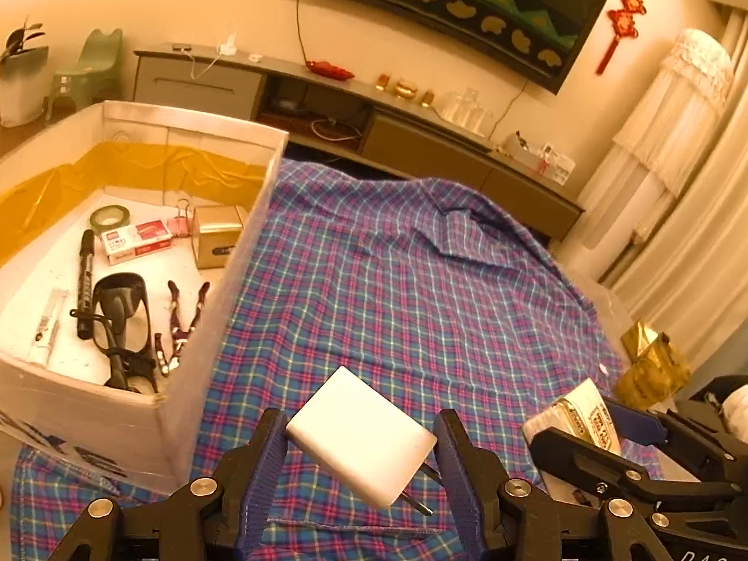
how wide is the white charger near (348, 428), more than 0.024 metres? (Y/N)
Y
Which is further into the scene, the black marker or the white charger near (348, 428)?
The black marker
